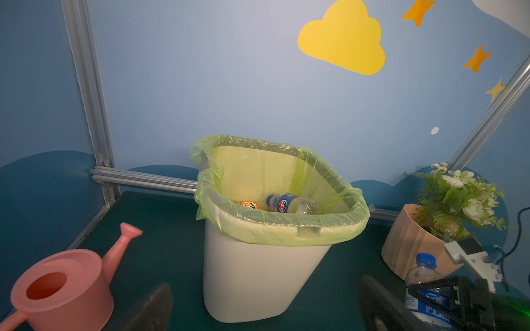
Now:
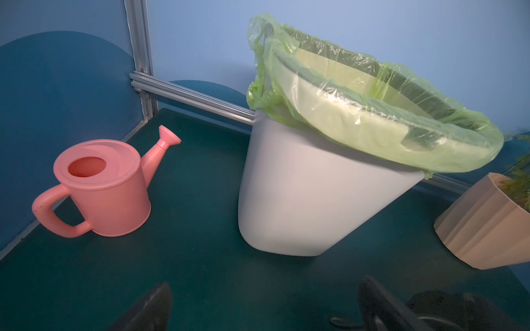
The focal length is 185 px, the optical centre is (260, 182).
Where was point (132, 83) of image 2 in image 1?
[93, 177]
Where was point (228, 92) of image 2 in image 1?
[187, 169]
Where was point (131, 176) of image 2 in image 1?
[92, 285]
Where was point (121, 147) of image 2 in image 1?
[82, 255]
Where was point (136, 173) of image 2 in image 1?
[98, 279]
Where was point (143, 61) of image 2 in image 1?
[104, 156]
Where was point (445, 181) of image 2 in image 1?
[381, 213]
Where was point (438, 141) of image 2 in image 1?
[320, 231]
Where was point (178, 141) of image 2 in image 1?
[139, 233]
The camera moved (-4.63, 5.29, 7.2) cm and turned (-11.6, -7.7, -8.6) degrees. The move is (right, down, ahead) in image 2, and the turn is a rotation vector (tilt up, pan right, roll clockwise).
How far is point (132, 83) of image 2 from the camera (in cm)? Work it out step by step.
Same point in image 1: (93, 177)
Lens distortion: small, but non-square pixels can throw off triangulation
Depth: about 47.8 cm
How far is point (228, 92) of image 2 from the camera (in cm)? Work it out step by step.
Same point in image 1: (187, 169)
Lens distortion: small, but non-square pixels can throw off triangulation
Depth: about 53.8 cm
